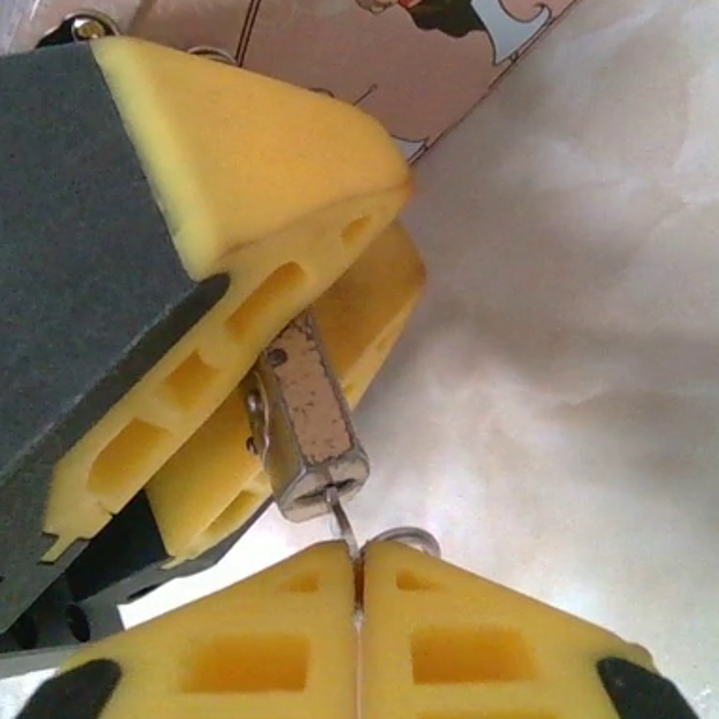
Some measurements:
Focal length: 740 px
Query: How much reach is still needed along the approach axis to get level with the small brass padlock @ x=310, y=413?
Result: 0.6 cm
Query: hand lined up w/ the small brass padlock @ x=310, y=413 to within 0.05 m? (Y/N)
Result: Y
